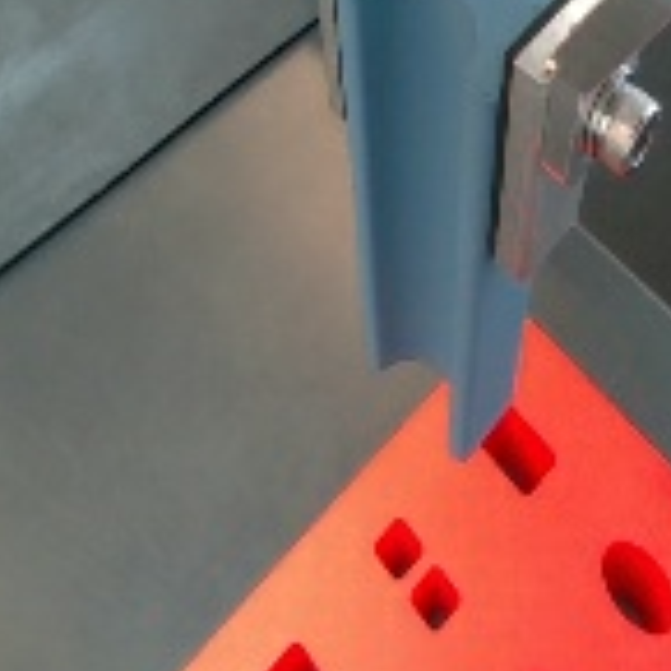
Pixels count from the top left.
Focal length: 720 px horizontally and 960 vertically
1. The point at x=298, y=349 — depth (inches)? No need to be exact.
The camera is 18 inches from the point at x=298, y=349.
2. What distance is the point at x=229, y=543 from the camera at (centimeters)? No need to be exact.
41 centimeters or so.
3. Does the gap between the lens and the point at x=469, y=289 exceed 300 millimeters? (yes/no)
no
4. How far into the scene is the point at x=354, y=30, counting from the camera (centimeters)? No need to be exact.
The camera is 14 centimeters from the point at x=354, y=30.
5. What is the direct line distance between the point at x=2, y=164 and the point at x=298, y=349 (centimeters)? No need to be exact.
Somewhere around 22 centimeters.
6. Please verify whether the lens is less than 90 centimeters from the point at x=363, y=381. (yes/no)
yes
